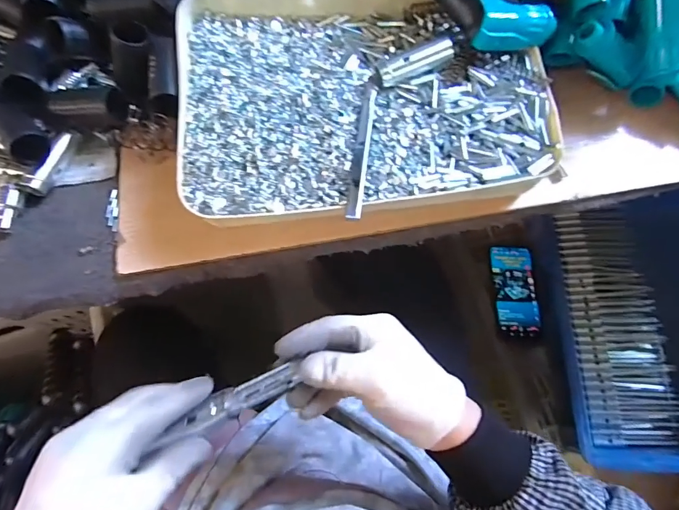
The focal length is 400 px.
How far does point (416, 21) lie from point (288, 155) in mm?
217

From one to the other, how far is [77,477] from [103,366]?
1.053ft

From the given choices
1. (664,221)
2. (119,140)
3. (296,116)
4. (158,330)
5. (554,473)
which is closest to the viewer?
(554,473)

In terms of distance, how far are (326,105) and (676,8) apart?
0.320 m

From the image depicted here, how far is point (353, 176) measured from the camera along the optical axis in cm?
31.8

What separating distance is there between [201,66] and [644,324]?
2.240 feet

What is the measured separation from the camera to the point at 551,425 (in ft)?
1.970

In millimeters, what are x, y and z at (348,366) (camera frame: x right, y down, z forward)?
(7, 81, 288)

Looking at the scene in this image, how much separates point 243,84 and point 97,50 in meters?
0.176

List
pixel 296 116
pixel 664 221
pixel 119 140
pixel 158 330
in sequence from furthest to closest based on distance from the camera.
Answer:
pixel 664 221 > pixel 158 330 > pixel 119 140 > pixel 296 116

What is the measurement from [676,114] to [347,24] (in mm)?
363

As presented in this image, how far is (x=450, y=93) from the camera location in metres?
0.363

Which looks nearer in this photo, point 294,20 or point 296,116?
point 296,116

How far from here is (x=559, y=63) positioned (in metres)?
0.411

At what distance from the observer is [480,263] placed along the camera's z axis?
68.6 cm

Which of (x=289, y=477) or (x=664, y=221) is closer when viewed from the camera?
(x=289, y=477)

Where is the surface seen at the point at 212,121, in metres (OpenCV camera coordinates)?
(-0.107, -0.113, 0.335)

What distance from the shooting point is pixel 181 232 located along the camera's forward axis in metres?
0.359

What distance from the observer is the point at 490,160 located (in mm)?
336

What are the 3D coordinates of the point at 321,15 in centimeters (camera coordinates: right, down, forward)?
(-1.8, -24.4, 40.2)

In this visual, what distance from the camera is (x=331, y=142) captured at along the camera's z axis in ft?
1.079

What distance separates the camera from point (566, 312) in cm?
53.3

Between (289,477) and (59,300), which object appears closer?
(59,300)
